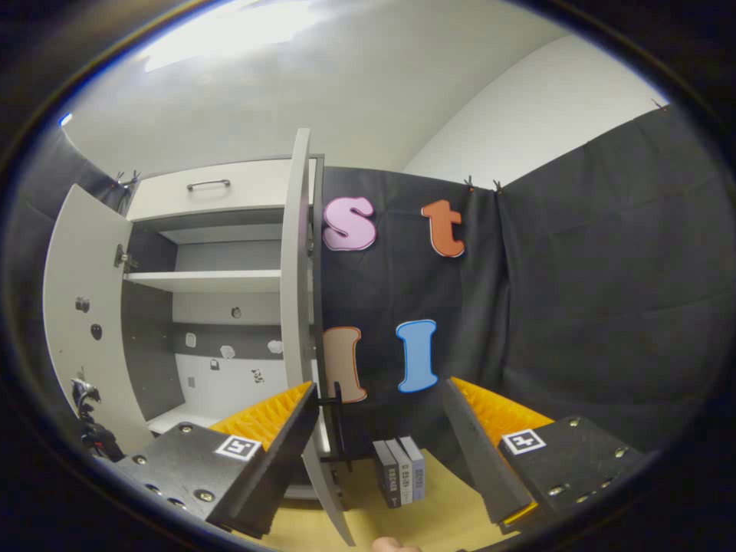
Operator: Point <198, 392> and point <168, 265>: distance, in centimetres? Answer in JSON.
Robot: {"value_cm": 48.3}
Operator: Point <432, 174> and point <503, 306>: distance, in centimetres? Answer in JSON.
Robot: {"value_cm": 129.4}
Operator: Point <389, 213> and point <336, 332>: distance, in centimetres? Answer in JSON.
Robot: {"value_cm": 53.5}
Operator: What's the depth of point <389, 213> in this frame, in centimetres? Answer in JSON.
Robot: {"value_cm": 91.3}
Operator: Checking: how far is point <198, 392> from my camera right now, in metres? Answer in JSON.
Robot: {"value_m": 0.584}
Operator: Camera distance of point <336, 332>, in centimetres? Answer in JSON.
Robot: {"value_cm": 78.0}
